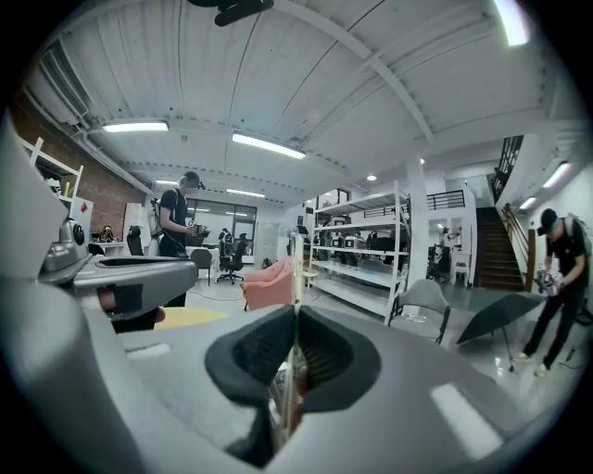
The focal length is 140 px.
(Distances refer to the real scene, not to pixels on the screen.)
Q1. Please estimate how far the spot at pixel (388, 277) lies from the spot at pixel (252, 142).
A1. roughly 2.86 metres

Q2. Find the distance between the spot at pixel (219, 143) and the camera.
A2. Somewhere near 2.12 metres.

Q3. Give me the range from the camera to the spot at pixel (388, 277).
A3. The spot at pixel (388, 277) sits about 1.87 metres away.

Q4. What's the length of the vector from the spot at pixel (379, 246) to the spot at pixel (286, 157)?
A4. ~2.43 metres

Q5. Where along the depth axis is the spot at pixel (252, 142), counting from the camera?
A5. Looks like 1.76 metres.

